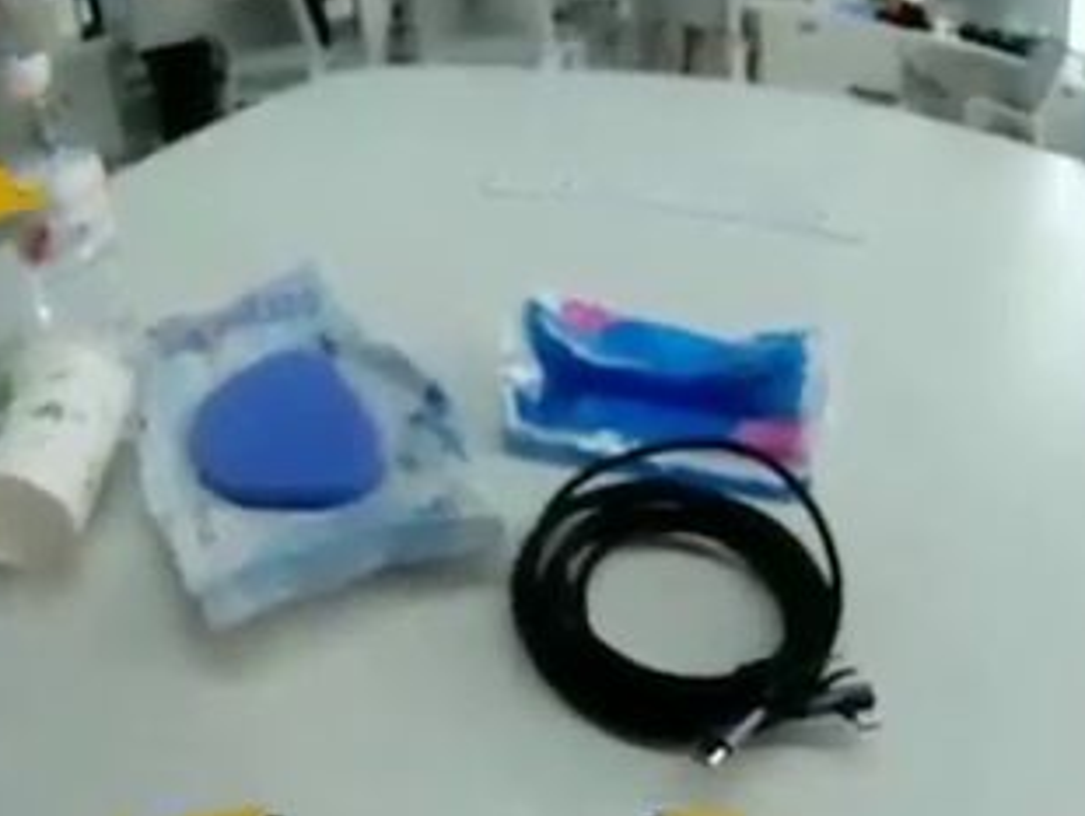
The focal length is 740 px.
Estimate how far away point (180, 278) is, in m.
0.467
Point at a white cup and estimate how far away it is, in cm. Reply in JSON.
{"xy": [54, 408], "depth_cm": 25.8}
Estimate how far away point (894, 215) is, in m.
0.496
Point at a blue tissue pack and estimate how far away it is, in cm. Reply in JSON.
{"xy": [243, 362], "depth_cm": 34.8}
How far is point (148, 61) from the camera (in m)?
2.726
